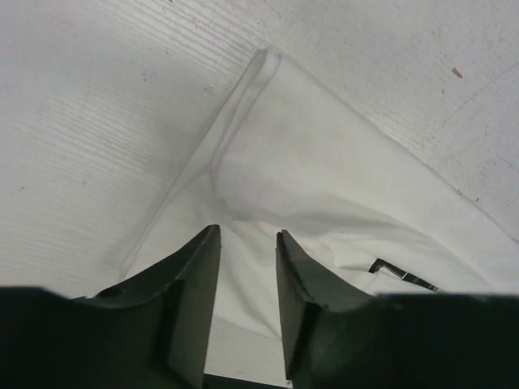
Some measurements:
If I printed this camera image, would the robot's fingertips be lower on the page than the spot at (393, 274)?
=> No.
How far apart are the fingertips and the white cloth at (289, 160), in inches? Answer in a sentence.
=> The distance from the fingertips to the white cloth at (289, 160) is 4.3 inches.
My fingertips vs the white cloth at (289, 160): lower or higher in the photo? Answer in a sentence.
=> The fingertips are lower in the photo.
